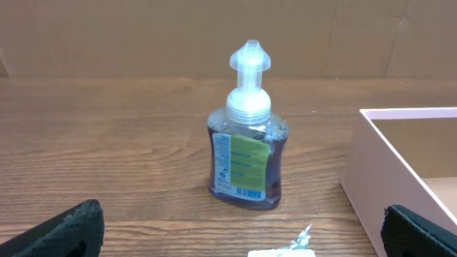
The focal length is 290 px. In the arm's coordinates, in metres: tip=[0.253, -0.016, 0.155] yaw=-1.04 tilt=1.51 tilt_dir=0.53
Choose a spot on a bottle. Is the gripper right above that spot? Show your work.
Bottle: at (249, 131)
Spot straight below the gripper: below the picture
Error right in the picture ≈ 0.006 m
Error up in the picture ≈ 0.153 m
Picture right, in the arm's axes = (cos(yaw), sin(yaw)) = (cos(-1.04), sin(-1.04)) = (0.506, -0.862)
Picture up, in the arm's axes = (-sin(yaw), cos(yaw)) = (0.862, 0.506)
Move = error right × picture right + error up × picture up = 0.006 × (0.506, -0.862) + 0.153 × (0.862, 0.506) = (0.135, 0.072) m
New position = tip + move = (0.253, -0.016) + (0.135, 0.072) = (0.388, 0.056) m
Length of the move = √(0.135² + 0.072²) = 0.153 m
Lined up (within 0.02 m)? 0.153 ≥ 0.02, so no
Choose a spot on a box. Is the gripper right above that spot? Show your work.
Box: at (436, 161)
Spot straight below the gripper: below the picture
Error right in the picture ≈ 0.237 m
Error up in the picture ≈ 0.205 m
Picture right, in the arm's axes = (cos(yaw), sin(yaw)) = (cos(-1.04), sin(-1.04)) = (0.506, -0.862)
Picture up, in the arm's axes = (-sin(yaw), cos(yaw)) = (0.862, 0.506)
Move = error right × picture right + error up × picture up = 0.237 × (0.506, -0.862) + 0.205 × (0.862, 0.506) = (0.297, -0.101) m
New position = tip + move = (0.253, -0.016) + (0.297, -0.101) = (0.550, -0.117) m
Length of the move = √(0.297² + (-0.101)²) = 0.314 m
Lined up (within 0.02 m)? 0.314 ≥ 0.02, so no
